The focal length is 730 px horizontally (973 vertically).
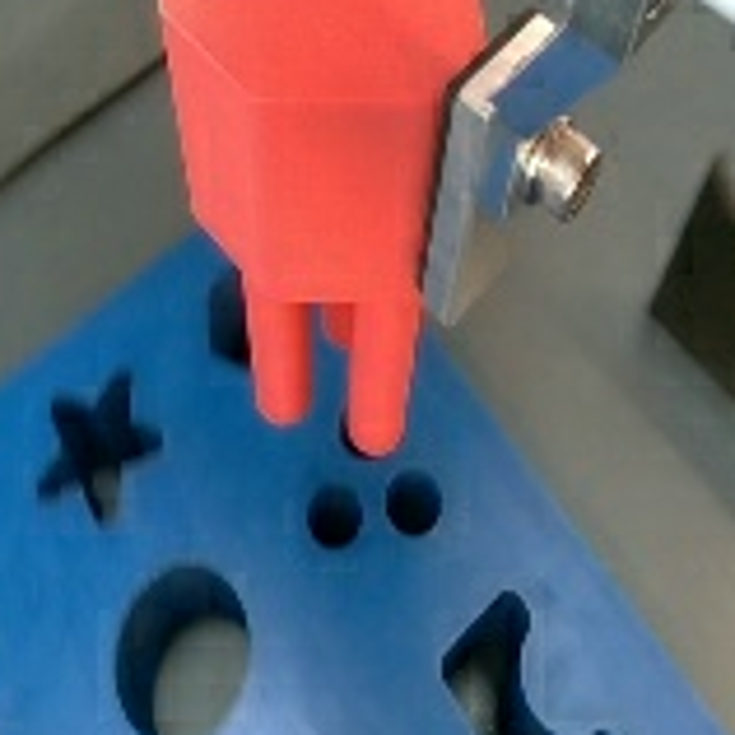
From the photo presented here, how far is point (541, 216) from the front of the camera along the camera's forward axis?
35.8cm

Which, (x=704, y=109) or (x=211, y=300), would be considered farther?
(x=704, y=109)

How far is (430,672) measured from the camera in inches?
8.99

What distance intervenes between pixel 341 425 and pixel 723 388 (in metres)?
0.171

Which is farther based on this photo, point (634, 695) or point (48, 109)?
point (48, 109)

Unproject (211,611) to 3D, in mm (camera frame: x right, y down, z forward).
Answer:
(-59, 69, 275)

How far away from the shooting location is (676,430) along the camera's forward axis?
0.315m

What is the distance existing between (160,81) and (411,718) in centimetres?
29.2

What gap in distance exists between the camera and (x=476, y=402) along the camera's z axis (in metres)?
0.263

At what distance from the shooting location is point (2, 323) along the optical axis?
1.098ft

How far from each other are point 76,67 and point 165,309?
6.31 inches

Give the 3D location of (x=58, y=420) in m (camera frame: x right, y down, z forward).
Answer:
(-0.116, 0.015, 0.266)

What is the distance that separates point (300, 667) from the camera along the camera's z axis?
0.228 m

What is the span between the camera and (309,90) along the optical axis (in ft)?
0.388

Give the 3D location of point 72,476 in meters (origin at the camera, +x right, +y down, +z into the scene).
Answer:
(-0.110, 0.031, 0.266)

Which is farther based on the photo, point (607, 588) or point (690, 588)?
point (690, 588)

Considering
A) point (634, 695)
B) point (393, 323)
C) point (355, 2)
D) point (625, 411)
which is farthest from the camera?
point (625, 411)

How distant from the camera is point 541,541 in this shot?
0.800 feet

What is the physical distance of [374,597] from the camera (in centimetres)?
23.7

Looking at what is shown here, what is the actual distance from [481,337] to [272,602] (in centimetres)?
14.3

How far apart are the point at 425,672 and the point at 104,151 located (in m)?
0.266

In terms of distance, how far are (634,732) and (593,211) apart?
0.195 meters

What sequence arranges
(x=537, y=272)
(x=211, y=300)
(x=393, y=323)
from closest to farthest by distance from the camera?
1. (x=393, y=323)
2. (x=211, y=300)
3. (x=537, y=272)
